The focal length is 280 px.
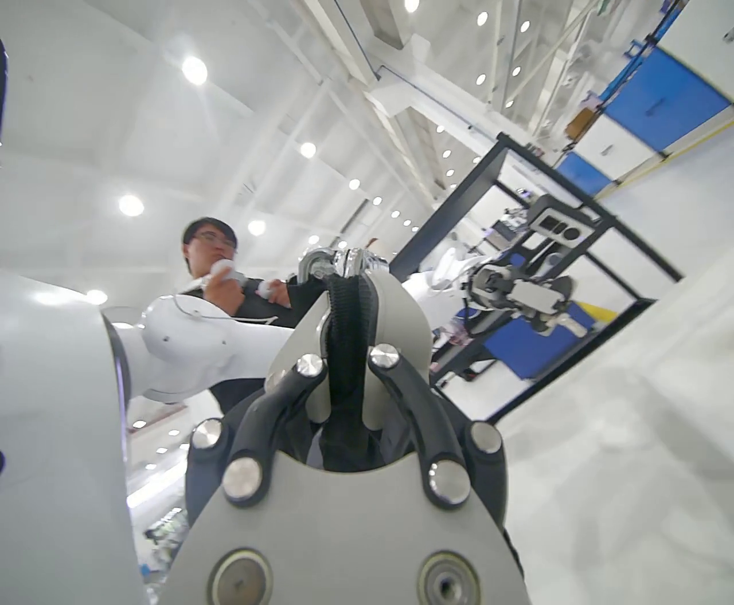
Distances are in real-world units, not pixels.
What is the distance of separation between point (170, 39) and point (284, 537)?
359.8 cm

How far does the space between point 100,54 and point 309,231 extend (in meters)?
3.58

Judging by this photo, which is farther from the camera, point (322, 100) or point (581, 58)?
point (581, 58)

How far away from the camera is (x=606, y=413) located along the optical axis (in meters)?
0.38

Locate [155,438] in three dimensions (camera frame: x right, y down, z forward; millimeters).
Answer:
(-3478, 2488, 4205)

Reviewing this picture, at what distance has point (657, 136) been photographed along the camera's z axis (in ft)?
8.51

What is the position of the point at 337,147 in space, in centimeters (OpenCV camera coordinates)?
(-49.0, -225.7, 441.6)

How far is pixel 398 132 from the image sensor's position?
4.45m

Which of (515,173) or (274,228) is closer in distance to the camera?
(515,173)

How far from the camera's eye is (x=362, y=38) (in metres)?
3.54

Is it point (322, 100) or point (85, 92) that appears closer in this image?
point (85, 92)

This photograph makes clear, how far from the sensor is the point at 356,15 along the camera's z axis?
10.675 feet

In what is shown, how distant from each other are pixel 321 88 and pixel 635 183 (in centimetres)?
403.2

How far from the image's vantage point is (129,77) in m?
2.19

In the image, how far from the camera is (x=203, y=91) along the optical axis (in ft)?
8.91

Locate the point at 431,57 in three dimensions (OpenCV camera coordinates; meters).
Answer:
(0.958, -3.468, 4.014)

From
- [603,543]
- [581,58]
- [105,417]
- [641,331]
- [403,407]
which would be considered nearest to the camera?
[403,407]

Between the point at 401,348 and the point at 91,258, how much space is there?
4.21 meters

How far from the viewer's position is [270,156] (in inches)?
147.24

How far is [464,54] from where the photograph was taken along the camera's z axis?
4.25m

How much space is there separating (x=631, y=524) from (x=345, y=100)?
4.83m

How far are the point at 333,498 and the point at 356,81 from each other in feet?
15.68

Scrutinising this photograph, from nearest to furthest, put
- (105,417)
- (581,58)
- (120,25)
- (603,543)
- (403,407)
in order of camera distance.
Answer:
(403,407) → (105,417) → (603,543) → (120,25) → (581,58)
